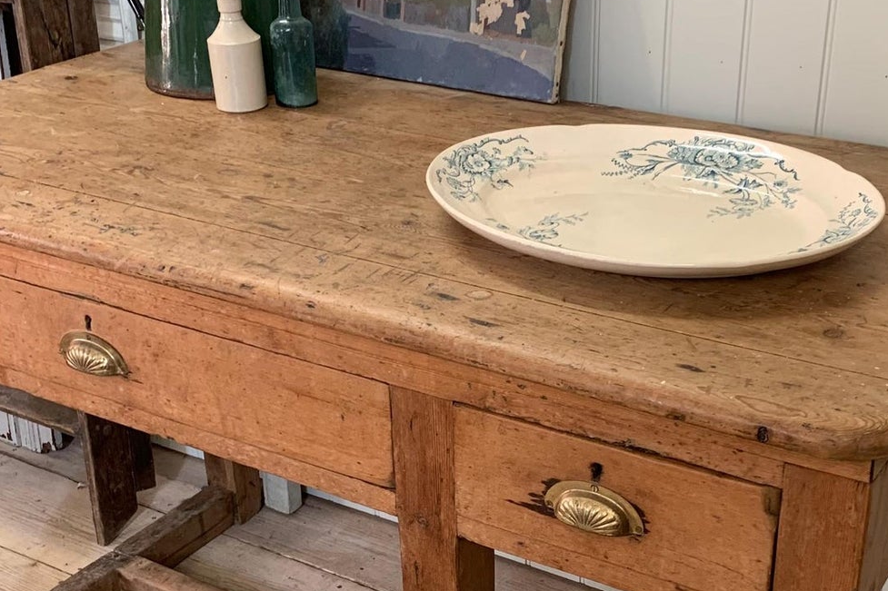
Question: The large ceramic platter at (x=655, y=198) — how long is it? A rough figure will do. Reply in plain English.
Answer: I'd say 0.5m.

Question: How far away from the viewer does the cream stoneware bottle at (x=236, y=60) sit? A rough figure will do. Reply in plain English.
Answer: About 2.4m from the camera.

